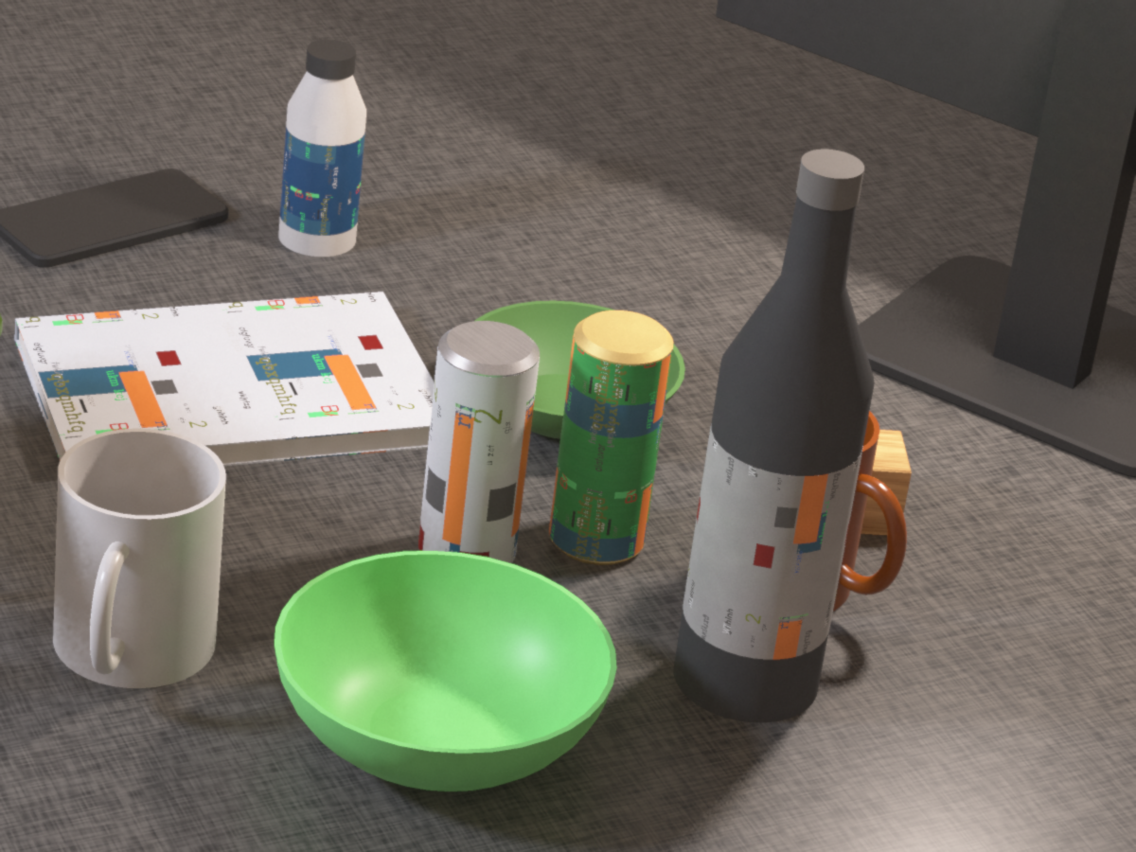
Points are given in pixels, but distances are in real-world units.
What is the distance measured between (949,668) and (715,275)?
0.422 metres

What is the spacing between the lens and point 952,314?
2010mm

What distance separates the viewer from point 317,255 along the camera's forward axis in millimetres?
2006

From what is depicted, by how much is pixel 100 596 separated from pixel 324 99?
50.7cm

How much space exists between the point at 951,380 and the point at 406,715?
19.23 inches

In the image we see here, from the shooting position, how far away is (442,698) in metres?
1.622

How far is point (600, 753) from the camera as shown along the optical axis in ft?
5.263

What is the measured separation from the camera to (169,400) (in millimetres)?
1814

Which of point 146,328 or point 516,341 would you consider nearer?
point 516,341

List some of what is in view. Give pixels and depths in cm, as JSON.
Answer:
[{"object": "book", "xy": [236, 377], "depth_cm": 184.4}, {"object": "can", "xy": [610, 436], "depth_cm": 169.9}]

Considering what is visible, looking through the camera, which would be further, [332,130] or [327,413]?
[332,130]

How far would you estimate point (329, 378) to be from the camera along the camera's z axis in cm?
185.4

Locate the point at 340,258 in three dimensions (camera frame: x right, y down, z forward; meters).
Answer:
(-0.142, -0.104, 2.007)

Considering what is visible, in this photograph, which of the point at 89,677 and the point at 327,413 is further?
the point at 327,413

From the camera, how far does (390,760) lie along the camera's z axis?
1.511 meters

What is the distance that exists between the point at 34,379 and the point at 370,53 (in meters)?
0.512

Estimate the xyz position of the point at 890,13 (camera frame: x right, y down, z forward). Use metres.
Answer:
(0.195, -0.250, 1.948)

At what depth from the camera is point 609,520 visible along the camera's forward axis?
1727 millimetres
